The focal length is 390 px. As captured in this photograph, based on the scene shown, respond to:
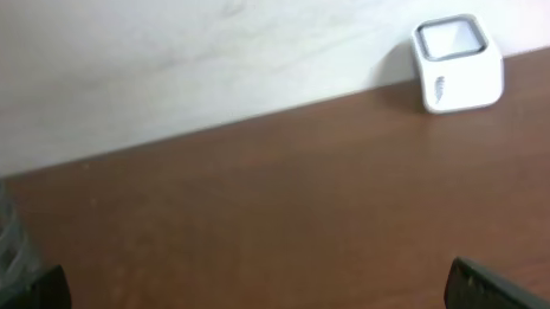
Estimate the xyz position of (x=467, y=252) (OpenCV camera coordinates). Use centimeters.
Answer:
(15.2, 7.7, 30.9)

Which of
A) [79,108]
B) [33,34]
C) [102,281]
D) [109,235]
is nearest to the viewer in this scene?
[102,281]

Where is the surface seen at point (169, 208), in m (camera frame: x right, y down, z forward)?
(-0.128, 0.066, 0.461)

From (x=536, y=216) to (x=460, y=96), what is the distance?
204 millimetres

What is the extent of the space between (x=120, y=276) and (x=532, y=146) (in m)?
0.441

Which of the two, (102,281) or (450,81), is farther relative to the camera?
(450,81)

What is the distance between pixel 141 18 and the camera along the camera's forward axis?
1.827ft

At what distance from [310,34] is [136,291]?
1.382 ft

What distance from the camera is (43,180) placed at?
623 millimetres

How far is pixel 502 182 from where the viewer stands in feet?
1.208

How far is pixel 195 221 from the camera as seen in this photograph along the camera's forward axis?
0.428m

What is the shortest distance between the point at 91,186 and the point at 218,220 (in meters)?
0.254

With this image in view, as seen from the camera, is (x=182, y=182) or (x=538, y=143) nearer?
(x=538, y=143)

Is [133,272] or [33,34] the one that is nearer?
[133,272]

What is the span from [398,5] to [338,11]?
0.281 feet

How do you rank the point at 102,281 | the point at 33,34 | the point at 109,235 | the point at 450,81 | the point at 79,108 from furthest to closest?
the point at 79,108 > the point at 33,34 > the point at 450,81 > the point at 109,235 > the point at 102,281

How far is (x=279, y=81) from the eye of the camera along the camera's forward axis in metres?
0.611

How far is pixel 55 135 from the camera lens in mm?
645

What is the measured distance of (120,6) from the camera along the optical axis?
1.797ft

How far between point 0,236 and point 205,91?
1.291 feet

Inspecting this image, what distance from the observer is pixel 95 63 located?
1.927ft

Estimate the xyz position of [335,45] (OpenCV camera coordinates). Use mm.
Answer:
(91, -166, 586)

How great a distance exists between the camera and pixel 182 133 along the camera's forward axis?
648 mm
